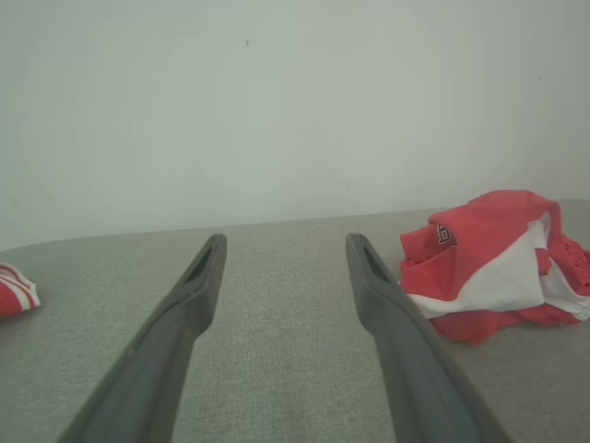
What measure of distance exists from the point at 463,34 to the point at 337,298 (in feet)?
1.826

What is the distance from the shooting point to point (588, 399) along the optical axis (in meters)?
0.198

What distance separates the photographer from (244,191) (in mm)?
569

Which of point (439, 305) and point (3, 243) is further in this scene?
point (3, 243)

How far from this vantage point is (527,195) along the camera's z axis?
0.725 feet

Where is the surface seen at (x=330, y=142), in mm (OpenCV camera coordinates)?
(65, -148, 570)

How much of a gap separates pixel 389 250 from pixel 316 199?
0.879 feet

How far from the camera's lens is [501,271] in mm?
186

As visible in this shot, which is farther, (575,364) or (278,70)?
(278,70)

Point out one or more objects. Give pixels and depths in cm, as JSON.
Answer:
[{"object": "white wall", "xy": [257, 93], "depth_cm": 51.1}]

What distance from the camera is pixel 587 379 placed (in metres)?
0.211

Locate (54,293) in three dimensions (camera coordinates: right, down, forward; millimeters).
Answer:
(-250, 75, 288)

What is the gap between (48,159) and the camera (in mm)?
472

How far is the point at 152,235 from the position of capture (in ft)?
1.373

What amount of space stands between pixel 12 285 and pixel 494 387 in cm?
40.5

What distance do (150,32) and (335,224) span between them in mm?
404

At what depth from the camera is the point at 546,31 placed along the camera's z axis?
0.577 metres

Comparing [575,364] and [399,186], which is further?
[399,186]
